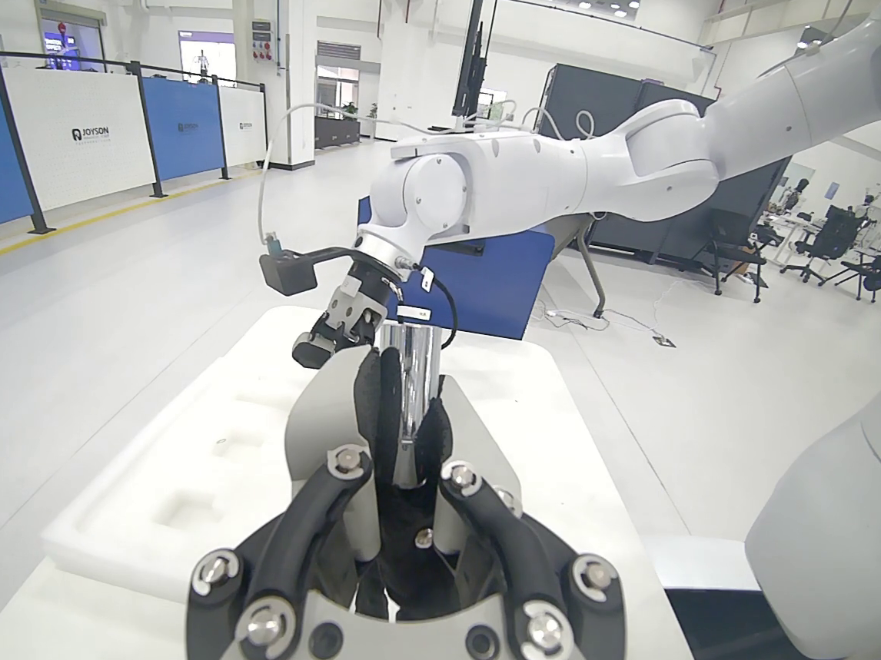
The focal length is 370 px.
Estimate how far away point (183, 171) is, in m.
4.010
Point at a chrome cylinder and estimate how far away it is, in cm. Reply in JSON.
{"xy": [415, 342], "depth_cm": 12.1}
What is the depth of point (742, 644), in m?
0.586
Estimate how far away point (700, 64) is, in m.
5.235
